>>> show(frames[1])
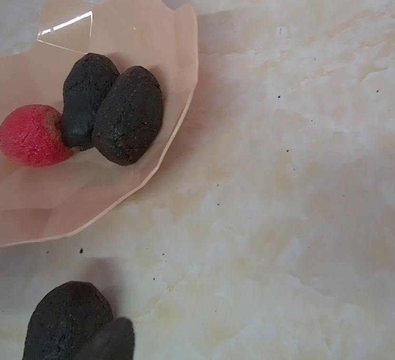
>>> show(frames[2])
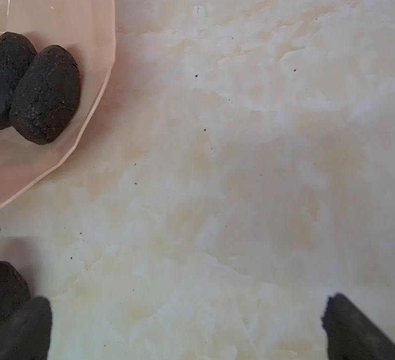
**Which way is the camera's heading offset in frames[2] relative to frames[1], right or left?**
right

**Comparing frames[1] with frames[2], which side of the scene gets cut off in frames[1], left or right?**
right

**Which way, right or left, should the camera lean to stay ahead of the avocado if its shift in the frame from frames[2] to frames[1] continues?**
right

